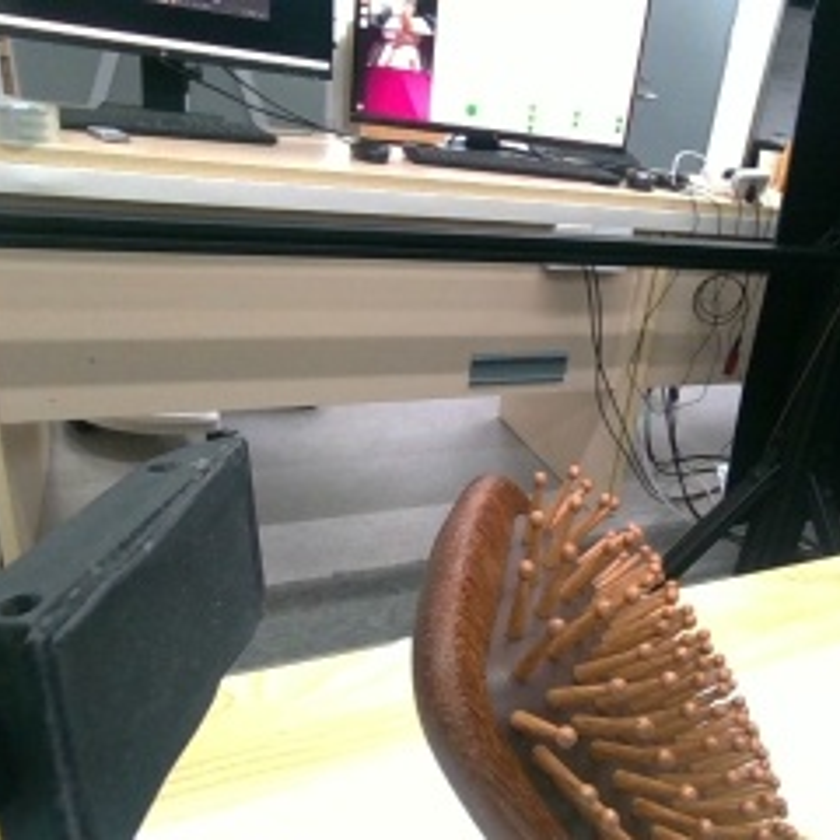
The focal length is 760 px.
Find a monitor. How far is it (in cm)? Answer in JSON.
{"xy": [488, 71], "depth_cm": 156.9}
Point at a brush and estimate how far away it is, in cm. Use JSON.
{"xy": [593, 733], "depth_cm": 12.2}
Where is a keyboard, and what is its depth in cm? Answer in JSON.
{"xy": [145, 124], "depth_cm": 132.2}
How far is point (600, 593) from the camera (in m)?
0.135
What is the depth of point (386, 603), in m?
1.422
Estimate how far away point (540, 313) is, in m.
1.490
